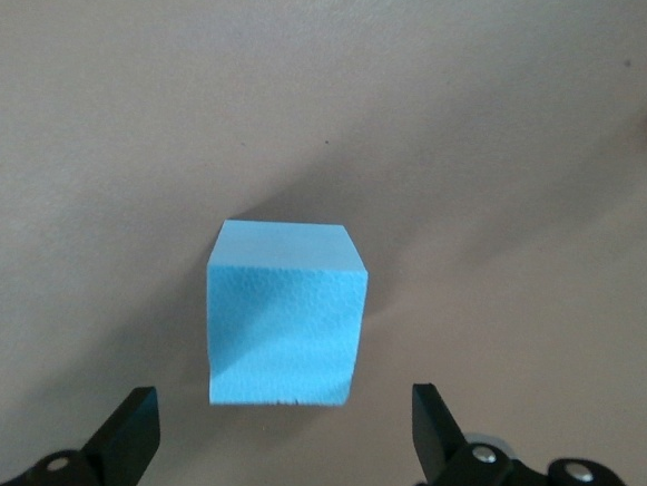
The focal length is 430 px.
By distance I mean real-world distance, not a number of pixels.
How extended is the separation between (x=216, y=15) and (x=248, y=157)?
0.063m

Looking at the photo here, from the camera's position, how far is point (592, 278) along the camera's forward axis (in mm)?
248

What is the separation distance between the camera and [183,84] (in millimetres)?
191

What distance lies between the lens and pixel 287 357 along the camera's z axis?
0.162m

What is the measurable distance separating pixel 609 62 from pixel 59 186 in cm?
27.1

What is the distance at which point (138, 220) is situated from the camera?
20.9cm

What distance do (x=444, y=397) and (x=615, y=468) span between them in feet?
0.471

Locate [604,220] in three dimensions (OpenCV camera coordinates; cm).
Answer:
(15.3, -1.2, 23.6)

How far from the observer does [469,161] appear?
0.712 feet

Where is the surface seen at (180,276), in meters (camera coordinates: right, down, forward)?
(-0.074, 0.018, 0.221)

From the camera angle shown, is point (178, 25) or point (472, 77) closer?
point (178, 25)

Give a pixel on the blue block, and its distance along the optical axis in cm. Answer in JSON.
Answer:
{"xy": [286, 314], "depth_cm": 15.6}

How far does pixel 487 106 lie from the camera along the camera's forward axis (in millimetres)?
209

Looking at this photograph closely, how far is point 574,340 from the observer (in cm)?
26.1

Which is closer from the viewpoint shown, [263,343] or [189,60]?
[263,343]

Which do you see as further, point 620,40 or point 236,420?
point 236,420

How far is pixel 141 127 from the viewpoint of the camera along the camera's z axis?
196mm

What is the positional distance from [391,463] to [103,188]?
9.29 inches
